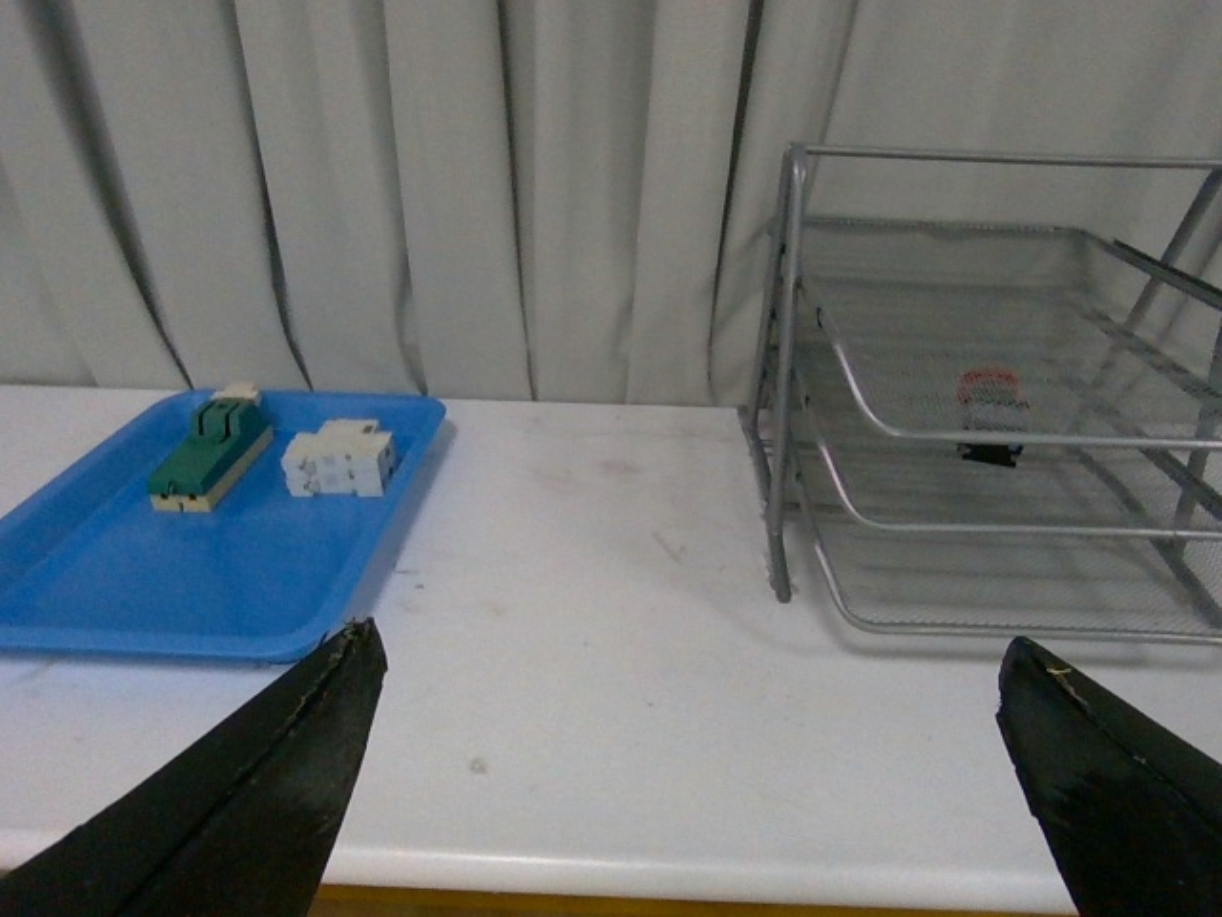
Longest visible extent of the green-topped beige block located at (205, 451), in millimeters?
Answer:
120 mm
